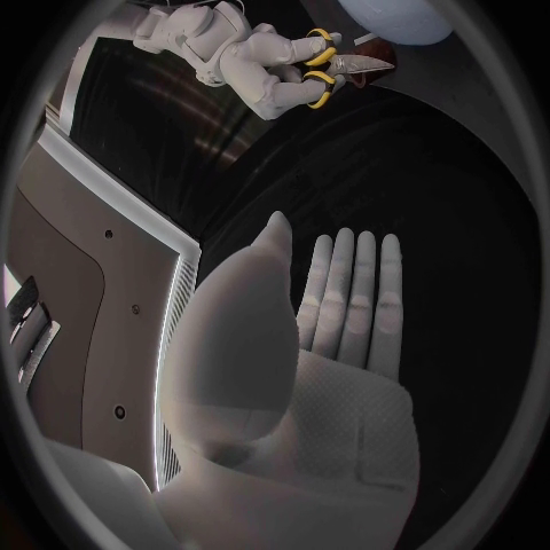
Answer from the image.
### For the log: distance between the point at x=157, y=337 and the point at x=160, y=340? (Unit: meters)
0.039 m.

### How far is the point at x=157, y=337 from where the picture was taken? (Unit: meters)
1.037 m.

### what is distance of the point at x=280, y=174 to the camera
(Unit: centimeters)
99.3 cm.

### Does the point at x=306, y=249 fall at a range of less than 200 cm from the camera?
Yes.

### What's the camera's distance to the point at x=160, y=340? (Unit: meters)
1.057 m.

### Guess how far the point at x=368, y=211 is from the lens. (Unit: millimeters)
524 mm.

